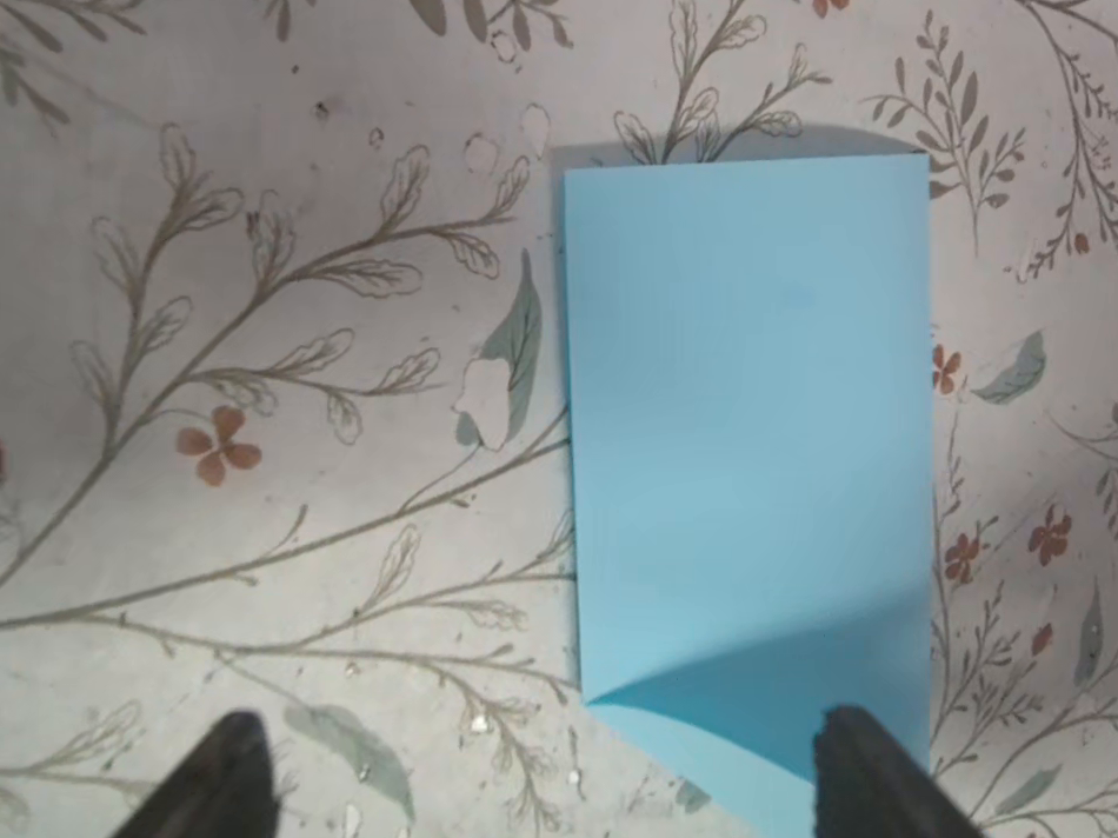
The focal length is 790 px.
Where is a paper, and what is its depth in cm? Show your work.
Location: (749, 278)
Endpoints: (744, 163), (761, 831)
Size in pixels = sqrt((761 - 744)^2 + (831 - 163)^2) = 668 px
Actual size ≈ 14.9 cm
Depth = focal length * actual size / size in pixels = 790 * 14.9 / 668 = 17.6 cm
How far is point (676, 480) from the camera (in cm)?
16.8
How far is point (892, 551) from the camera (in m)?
0.198
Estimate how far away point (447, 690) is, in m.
0.153
